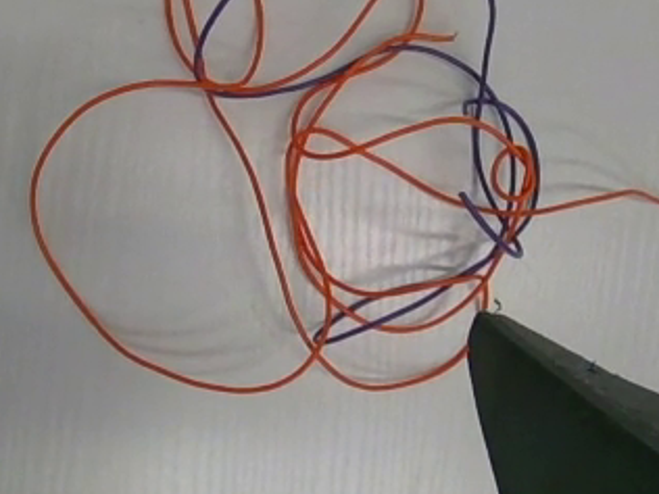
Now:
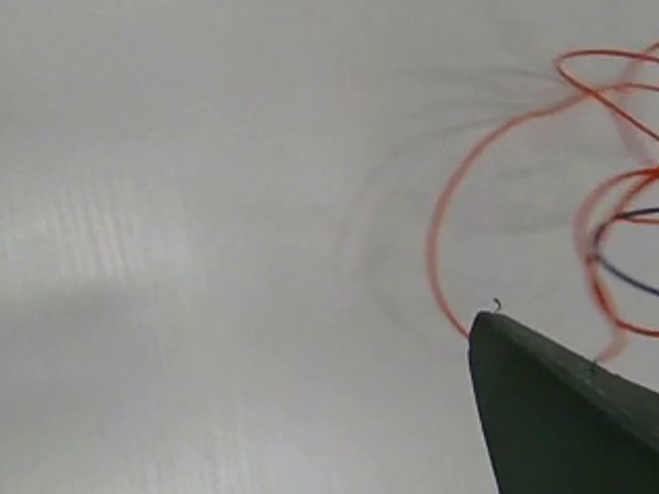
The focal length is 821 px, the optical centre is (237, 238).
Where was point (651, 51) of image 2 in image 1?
out of view
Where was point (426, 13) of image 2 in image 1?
out of view
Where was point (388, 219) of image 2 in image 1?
out of view
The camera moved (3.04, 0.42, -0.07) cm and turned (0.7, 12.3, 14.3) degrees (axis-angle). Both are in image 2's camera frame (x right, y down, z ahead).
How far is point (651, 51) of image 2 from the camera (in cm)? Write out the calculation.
Match in image 1: out of view, so can't triangulate
Depth by eye ≈ 37.3 cm
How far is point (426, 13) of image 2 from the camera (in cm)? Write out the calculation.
Match in image 1: out of view, so can't triangulate
Depth by eye ≈ 33.2 cm
